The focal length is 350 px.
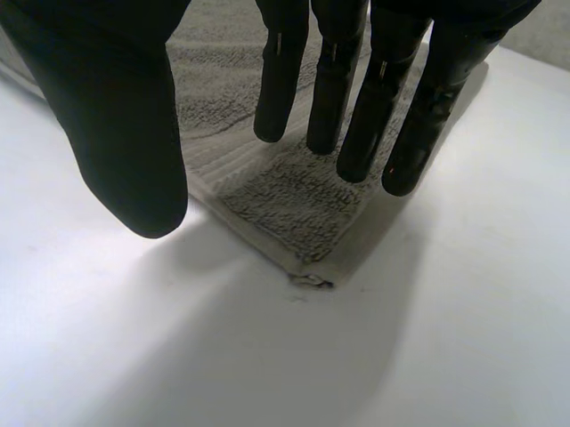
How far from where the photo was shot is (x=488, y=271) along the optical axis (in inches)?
6.28

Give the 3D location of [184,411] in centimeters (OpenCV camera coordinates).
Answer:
(-2.8, 5.8, 10.1)

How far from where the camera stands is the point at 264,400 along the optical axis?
4.16 inches

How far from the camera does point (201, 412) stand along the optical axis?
0.333 ft

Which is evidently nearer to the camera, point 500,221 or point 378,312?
point 378,312

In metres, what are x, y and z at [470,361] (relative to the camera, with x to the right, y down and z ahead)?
(0.068, 0.054, 0.125)

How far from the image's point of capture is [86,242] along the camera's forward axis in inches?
5.44

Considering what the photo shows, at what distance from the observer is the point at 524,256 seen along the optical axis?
17.2 centimetres

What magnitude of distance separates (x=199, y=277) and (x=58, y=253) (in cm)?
5.4

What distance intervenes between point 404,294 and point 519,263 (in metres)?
0.071

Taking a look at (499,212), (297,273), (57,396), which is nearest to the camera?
(57,396)

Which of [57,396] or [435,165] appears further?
[435,165]

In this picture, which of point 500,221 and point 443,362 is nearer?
point 443,362

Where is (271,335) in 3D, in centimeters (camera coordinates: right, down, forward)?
(-0.4, 4.3, 12.1)

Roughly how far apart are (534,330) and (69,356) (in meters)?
0.171

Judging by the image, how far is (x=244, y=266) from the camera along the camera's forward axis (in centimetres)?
14.0

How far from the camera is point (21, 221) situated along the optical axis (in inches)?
5.57

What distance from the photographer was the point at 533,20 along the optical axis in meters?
0.518

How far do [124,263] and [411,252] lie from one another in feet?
0.399

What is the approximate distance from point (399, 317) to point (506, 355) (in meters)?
0.041

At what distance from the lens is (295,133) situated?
0.216 m

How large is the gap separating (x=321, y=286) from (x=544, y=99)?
0.384 m

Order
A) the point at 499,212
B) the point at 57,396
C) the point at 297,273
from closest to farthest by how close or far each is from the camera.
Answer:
the point at 57,396 → the point at 297,273 → the point at 499,212
